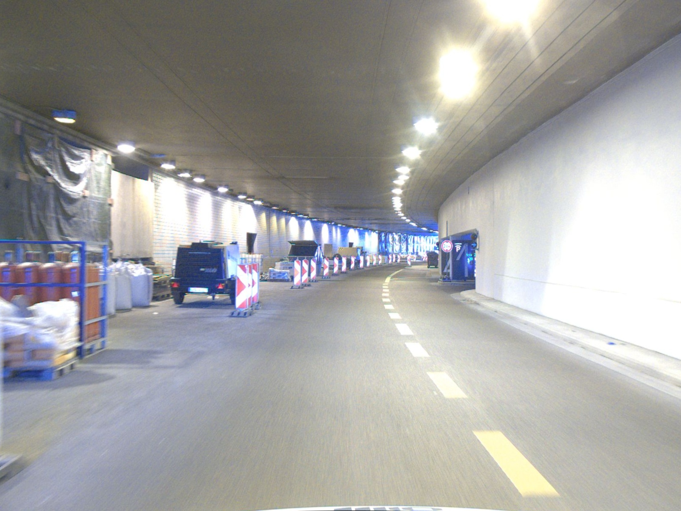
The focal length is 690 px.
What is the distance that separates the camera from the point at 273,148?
804 inches

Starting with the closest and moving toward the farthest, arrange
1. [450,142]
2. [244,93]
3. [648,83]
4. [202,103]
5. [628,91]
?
[648,83]
[628,91]
[244,93]
[202,103]
[450,142]

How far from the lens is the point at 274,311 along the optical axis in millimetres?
18110

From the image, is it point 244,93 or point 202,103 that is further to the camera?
point 202,103

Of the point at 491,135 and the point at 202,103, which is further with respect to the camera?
the point at 491,135

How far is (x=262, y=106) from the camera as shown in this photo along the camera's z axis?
1452 cm

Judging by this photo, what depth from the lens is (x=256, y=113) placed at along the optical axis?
50.3 feet

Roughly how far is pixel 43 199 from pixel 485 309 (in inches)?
459

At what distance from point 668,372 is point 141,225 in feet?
59.8

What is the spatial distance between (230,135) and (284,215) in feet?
112

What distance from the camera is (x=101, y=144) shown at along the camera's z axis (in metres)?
19.3

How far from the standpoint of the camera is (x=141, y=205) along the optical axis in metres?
23.1

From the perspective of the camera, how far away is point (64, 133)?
1718 centimetres

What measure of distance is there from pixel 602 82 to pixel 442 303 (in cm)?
1000

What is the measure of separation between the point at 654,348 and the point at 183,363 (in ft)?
22.7

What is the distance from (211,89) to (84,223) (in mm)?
7492

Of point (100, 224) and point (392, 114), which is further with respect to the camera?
point (100, 224)

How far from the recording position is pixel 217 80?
1238 centimetres

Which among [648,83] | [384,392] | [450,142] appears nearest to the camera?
[384,392]

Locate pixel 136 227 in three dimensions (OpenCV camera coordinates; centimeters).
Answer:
(-667, -87, 2260)

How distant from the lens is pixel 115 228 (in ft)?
68.3

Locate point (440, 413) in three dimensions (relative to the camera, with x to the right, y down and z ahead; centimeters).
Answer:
(97, 146, 666)

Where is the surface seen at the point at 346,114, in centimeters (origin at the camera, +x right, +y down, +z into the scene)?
(13, -298, 1522)
